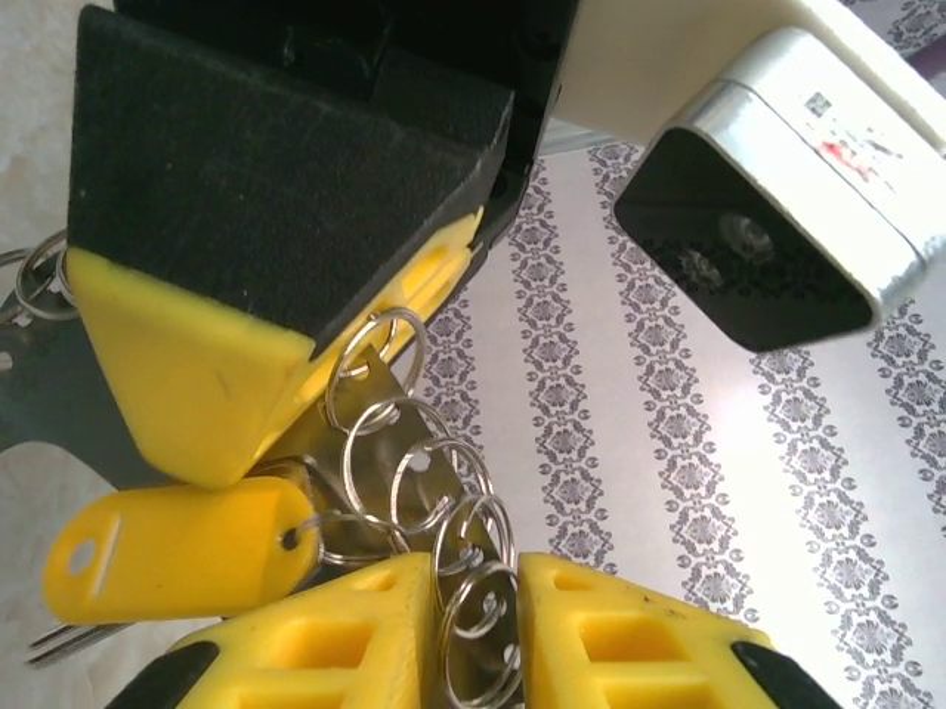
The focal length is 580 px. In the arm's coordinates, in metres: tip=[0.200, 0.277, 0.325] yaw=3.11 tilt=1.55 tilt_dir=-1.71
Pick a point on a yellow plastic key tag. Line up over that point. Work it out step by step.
Yellow plastic key tag: at (178, 548)
Going straight down, the gripper lands at: (477, 580)
Offset right in the picture: about -0.017 m
Offset up in the picture: about -0.001 m
Picture right, in the arm's axes = (cos(yaw), sin(yaw)) = (cos(3.11), sin(3.11)) = (-1.000, 0.032)
Picture up, in the arm's axes = (-sin(yaw), cos(yaw)) = (-0.032, -1.000)
Move = offset right * picture right + offset up * picture up = -0.017 * (-1.000, 0.032) + (-0.001) * (-0.032, -1.000) = (0.017, 0.000) m
Target = tip + move = (0.200, 0.277) + (0.017, 0.000) = (0.217, 0.277) m
Distance to move = sqrt(0.017^2 + 0.000^2) = 0.017 m
Lined up to begin with (within 0.02 m)? 0.017 < 0.02, so yes
